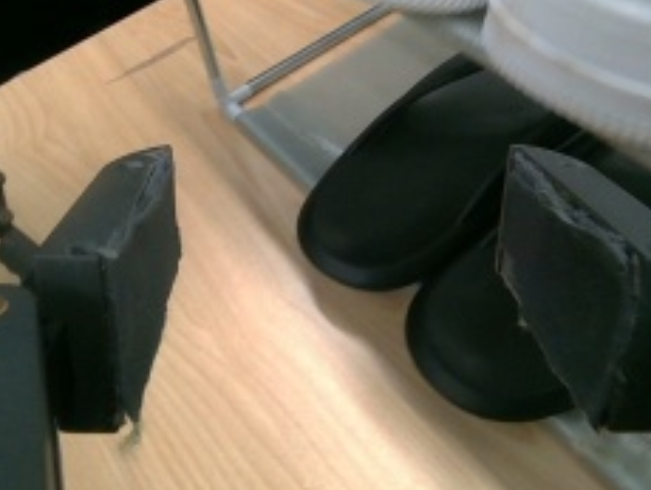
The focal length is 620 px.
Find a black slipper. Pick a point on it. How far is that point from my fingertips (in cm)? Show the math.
Where the fingertips would meet: at (338, 194), depth ≈ 11.2 cm
Black slipper: at (397, 208), depth ≈ 34.5 cm
Forward = object depth - fingertip depth = 34.5 - 11.2 = 23.3 cm
Right of the fingertips ≈ 5.1 cm
Down from the fingertips ≈ 2.2 cm
Distance = √(forward² + right² + down²) = √(23.3² + 5.1² + 2.2²) = 24.0 cm
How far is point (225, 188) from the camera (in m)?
0.42
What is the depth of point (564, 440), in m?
0.29
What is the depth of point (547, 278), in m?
0.09
